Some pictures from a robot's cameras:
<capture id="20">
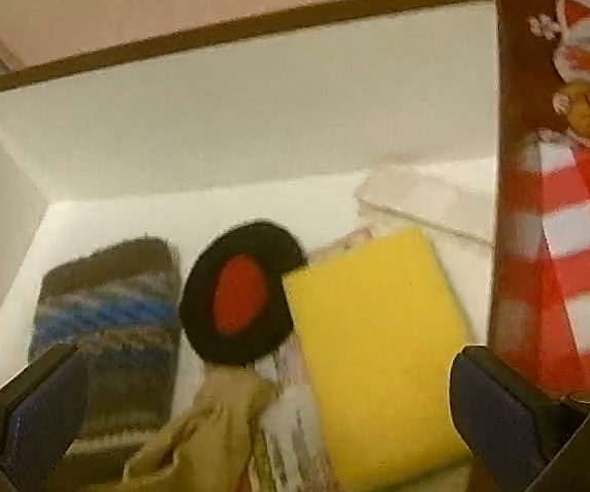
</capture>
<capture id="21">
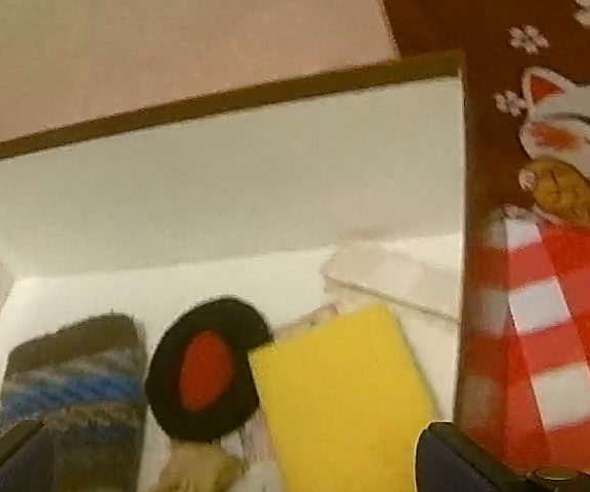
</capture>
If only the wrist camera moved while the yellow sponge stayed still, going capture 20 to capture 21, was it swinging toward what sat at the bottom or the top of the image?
the top
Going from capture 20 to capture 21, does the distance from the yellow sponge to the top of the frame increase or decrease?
increase
